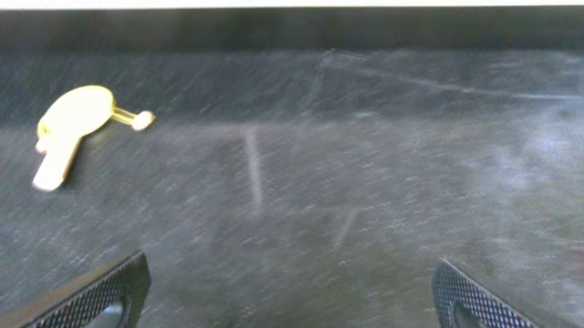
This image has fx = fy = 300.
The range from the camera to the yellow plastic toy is twenty-seven centimetres.
